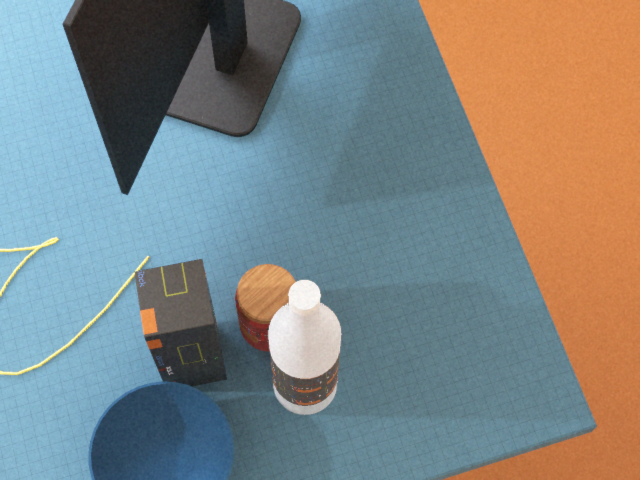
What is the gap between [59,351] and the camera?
1349 millimetres

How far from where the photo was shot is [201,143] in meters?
1.47

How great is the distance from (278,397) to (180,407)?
115 mm

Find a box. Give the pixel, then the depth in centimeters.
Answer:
(180, 323), 115.3 centimeters

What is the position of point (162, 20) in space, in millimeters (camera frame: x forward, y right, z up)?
(1229, -173, 241)

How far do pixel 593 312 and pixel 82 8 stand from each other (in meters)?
1.39

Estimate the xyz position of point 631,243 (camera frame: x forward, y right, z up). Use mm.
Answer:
(2197, 610, -7)

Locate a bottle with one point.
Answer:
(304, 351)

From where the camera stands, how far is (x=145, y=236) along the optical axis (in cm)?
141.3

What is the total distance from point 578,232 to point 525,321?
0.88 meters

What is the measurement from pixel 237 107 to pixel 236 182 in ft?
0.35

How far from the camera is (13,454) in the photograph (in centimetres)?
130.2

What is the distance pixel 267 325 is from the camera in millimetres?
1270

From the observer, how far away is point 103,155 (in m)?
1.46

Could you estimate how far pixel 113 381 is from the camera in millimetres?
1338

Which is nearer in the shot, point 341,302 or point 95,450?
point 95,450

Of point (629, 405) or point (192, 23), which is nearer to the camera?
point (192, 23)

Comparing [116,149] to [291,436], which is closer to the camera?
[116,149]

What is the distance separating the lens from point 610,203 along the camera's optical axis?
2231 mm
